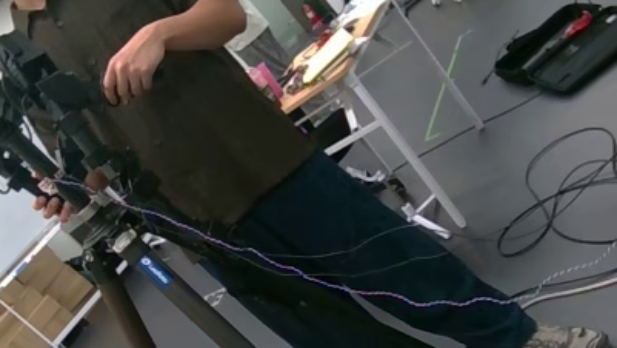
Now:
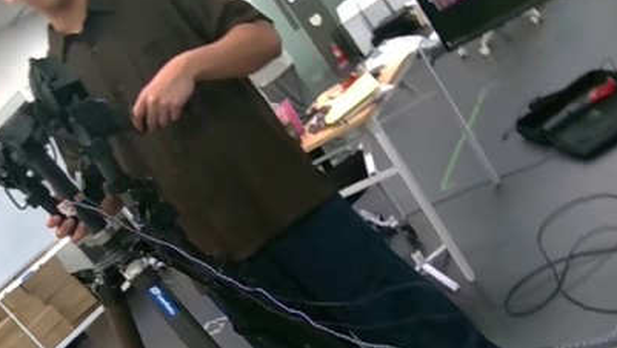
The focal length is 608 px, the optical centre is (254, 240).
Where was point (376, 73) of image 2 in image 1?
[349, 27]
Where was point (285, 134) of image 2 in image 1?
[263, 97]
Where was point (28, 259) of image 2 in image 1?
[20, 251]
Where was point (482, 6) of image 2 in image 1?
out of view
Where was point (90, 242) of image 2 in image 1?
[76, 220]
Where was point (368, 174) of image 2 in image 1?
[351, 131]
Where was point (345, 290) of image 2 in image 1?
[337, 245]
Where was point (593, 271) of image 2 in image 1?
[582, 205]
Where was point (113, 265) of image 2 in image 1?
[100, 240]
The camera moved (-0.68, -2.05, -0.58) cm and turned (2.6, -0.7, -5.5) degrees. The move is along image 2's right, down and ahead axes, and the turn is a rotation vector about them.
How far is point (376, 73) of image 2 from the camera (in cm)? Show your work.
Same point in image 1: (349, 27)
Lens distortion: small
Without the rotation = (349, 27) rotated by (-2.6, 0.7, 5.5) degrees = (374, 67)
Shift in y = 67 - 73 = -6 px, too small to triangulate
Depth by eye ≈ 222.0 cm
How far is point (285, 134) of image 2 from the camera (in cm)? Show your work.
Same point in image 1: (263, 97)
Lens distortion: small
Without the rotation = (263, 97) rotated by (-2.6, 0.7, 5.5) degrees = (283, 128)
Shift in y = 128 - 134 = -6 px, too small to triangulate
Depth by eye ≈ 143.9 cm
